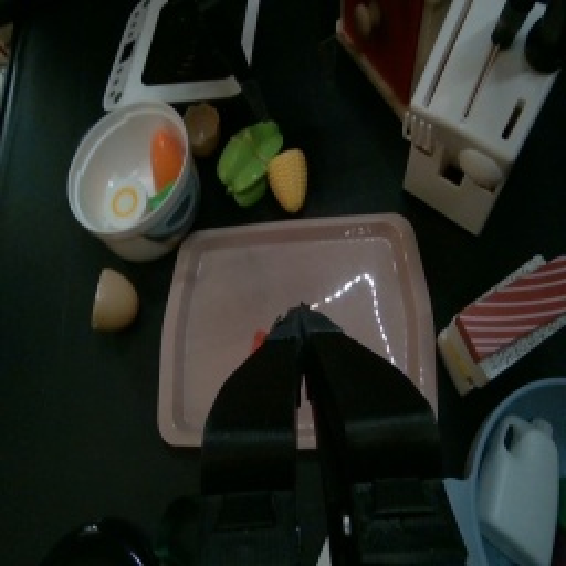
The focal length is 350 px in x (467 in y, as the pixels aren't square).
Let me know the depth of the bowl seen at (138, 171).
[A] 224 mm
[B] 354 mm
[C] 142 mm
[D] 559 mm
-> [B] 354 mm
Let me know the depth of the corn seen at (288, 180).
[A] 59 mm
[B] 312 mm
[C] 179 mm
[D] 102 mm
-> [B] 312 mm
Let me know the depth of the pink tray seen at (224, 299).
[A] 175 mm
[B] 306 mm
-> [B] 306 mm
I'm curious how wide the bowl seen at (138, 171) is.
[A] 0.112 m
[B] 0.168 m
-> [A] 0.112 m
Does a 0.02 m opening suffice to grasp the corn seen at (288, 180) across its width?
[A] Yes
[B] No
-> [B] No
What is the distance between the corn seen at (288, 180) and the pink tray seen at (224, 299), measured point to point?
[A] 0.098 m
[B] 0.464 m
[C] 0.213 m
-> [A] 0.098 m
